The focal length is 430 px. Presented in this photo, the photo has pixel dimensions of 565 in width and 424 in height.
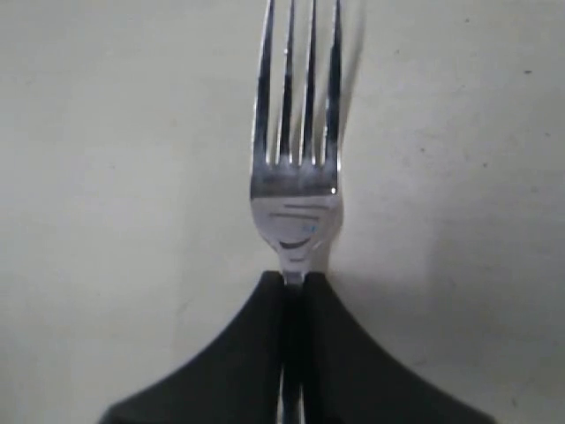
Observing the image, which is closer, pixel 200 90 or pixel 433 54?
pixel 433 54

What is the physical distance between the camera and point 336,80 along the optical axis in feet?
0.419

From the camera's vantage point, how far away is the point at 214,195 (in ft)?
0.475

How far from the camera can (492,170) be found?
0.112 metres

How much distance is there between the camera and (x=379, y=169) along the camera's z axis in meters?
0.123

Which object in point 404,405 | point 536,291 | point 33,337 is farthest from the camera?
point 33,337

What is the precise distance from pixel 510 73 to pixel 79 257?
0.156 metres

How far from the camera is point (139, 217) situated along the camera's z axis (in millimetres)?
157

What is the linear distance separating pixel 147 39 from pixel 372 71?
0.086 m

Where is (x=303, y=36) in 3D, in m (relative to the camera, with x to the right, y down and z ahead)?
(0.007, -0.048, 0.133)

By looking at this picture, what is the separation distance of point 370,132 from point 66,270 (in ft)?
0.414

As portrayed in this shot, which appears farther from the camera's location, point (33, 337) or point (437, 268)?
point (33, 337)

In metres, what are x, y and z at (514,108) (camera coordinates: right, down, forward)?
(0.059, -0.022, 0.111)

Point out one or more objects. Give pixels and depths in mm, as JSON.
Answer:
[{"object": "steel four-tined fork", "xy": [296, 195], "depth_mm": 124}]

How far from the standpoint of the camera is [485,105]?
0.372 feet

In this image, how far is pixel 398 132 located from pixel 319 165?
0.024 metres

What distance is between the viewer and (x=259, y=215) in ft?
0.412

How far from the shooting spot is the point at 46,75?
0.181 m
